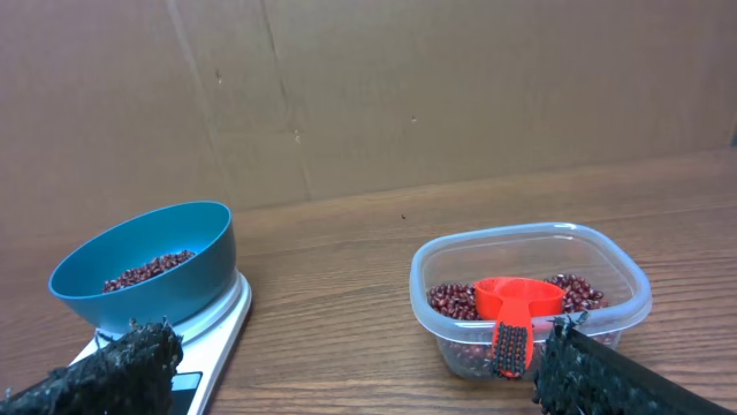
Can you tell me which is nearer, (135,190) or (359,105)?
(359,105)

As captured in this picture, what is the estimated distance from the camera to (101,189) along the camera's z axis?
0.679 m

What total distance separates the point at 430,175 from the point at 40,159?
2.264 feet

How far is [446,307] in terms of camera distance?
0.995 ft

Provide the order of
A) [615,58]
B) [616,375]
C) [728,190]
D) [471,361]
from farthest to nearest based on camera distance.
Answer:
[615,58], [728,190], [471,361], [616,375]

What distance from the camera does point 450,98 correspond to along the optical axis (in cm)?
56.1

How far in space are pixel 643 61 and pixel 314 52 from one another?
0.465m

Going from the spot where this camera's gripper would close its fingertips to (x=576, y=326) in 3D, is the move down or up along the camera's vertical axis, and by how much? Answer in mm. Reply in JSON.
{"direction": "down", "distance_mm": 39}

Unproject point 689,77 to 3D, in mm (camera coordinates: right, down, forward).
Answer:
(456, -180, 522)

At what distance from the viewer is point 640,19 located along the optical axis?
0.495 meters

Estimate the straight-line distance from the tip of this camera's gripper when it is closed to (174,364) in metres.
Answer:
0.048

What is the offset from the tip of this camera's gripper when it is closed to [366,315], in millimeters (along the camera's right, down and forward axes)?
(2, 74, 276)

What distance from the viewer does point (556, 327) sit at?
0.093 metres

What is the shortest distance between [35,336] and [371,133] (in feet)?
1.662

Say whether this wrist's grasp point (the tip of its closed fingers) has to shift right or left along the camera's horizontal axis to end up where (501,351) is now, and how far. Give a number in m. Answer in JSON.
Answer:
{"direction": "right", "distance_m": 0.073}

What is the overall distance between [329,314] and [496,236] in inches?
7.11

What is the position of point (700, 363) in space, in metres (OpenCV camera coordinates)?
(0.238, 0.112, 0.263)

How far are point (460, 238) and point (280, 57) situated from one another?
0.397 meters

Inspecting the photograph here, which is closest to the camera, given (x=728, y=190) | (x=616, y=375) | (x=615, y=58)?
(x=616, y=375)

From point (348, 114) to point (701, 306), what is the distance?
47.1 cm

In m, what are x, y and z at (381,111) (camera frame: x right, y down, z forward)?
(0.025, -0.146, 0.578)

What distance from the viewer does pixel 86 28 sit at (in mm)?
559

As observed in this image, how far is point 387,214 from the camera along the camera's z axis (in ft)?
1.823

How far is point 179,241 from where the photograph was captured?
445 millimetres

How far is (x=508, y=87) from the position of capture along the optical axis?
547 mm

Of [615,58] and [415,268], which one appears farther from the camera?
[615,58]
